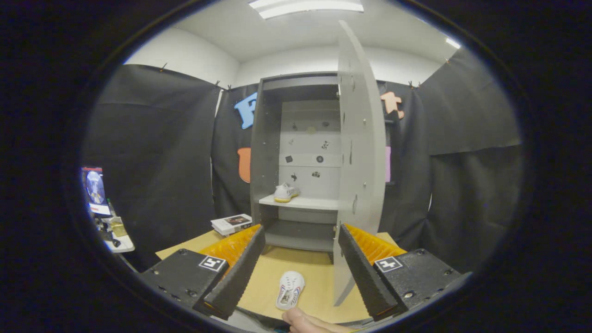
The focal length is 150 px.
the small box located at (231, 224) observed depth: 72.8cm
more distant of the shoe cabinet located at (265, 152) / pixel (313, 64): Pixel (313, 64)
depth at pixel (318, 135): 81.1cm
